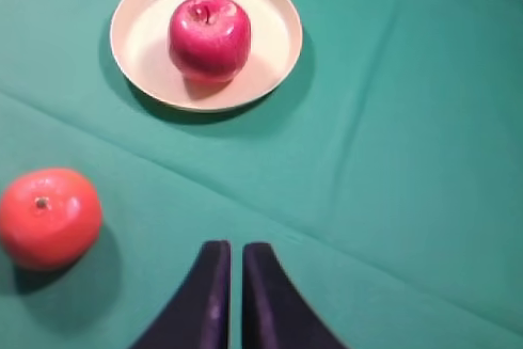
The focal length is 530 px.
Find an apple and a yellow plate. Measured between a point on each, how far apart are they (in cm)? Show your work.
Apple: at (209, 37), depth ≈ 44.0 cm
Yellow plate: at (145, 4), depth ≈ 53.7 cm
Gap across the image ≈ 8.6 cm
Depth gap = 53.7 − 44.0 = 9.7 cm
Distance = √(gap across the image² + depth gap²) = √(8.6² + 9.7²) = 13.0 cm
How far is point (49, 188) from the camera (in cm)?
38.2
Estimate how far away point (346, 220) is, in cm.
43.4
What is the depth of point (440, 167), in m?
0.463
